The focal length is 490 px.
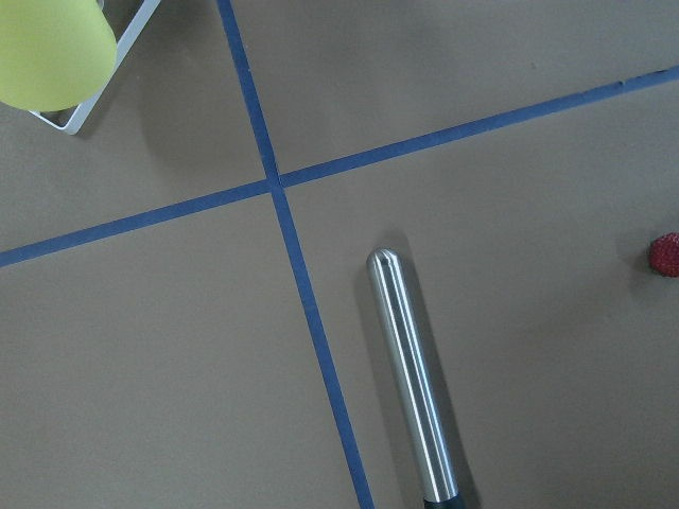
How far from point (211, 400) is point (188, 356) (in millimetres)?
35

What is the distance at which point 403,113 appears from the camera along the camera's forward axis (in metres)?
0.357

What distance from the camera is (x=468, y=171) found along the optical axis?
35.7cm

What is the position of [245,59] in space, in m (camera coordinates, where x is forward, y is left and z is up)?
(0.355, 0.068, 0.142)

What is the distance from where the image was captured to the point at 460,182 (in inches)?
14.06

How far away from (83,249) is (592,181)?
36.9 centimetres

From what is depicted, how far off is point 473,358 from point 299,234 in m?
0.153

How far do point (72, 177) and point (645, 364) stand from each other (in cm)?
43.3

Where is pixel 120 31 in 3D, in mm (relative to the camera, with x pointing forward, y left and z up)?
(351, 156, 161)

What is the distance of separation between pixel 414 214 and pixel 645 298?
17.9cm

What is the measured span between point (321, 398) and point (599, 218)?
0.239 m

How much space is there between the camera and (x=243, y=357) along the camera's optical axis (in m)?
0.350

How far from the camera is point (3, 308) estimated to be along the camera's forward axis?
34.7cm

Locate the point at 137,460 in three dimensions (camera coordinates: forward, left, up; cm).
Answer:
(34.7, 14.3, -14.3)

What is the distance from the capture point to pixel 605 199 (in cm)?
35.9

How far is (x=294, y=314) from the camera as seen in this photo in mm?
352

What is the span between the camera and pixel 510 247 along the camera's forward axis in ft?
1.170

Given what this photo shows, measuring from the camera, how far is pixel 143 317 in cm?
34.9
